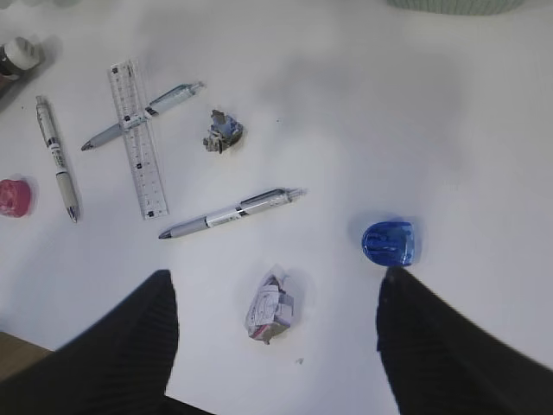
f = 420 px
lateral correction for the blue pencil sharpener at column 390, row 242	Right.
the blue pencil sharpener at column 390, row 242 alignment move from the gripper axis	Right by 3.8 inches, down by 4.1 inches.
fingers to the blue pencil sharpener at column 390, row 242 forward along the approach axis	7.5 inches.
